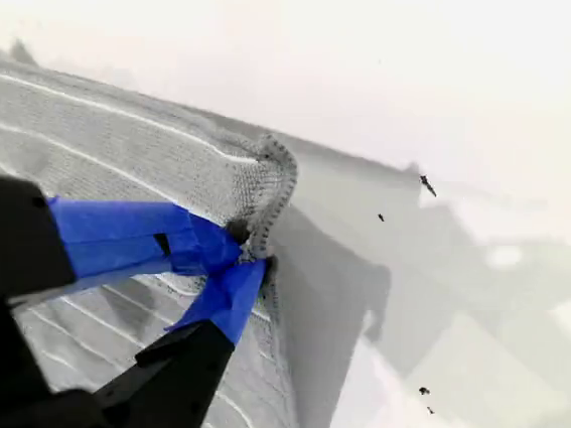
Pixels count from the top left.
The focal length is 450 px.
The point at <569, 150> is at a depth of 4.6 in.
As the crow flies, the point at <319, 77> to the point at <420, 205> is 2.1 in.
In this image, the depth of the point at <470, 53> is roughly 4.8 in.
